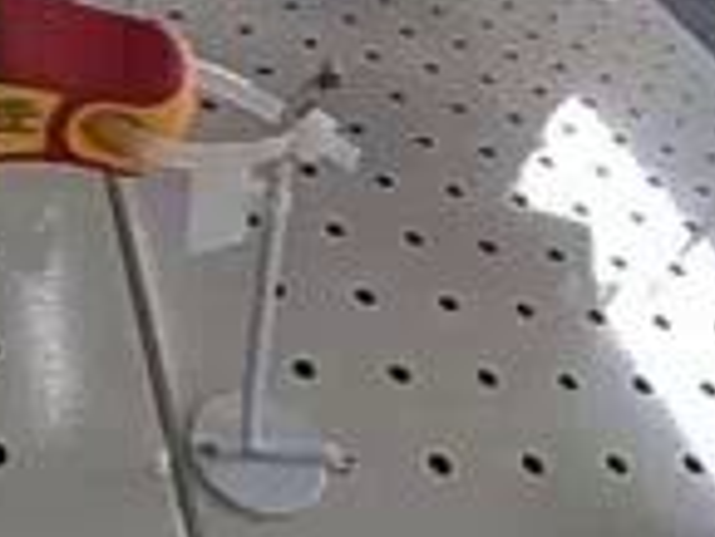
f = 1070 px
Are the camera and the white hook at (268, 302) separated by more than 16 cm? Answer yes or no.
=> Yes
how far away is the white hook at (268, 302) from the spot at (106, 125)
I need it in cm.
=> The 3D distance between the spot at (106, 125) and the white hook at (268, 302) comes to 6.5 cm.
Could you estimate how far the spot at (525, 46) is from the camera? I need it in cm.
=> The camera is separated from the spot at (525, 46) by 51.7 cm.
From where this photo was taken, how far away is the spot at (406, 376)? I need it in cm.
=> Measured from the camera, the spot at (406, 376) is 29.7 cm away.
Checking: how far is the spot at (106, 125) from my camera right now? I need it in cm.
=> The z-distance from the camera to the spot at (106, 125) is 16.4 cm.
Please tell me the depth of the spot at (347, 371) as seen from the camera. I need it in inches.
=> The spot at (347, 371) appears at a camera distance of 11.3 in.
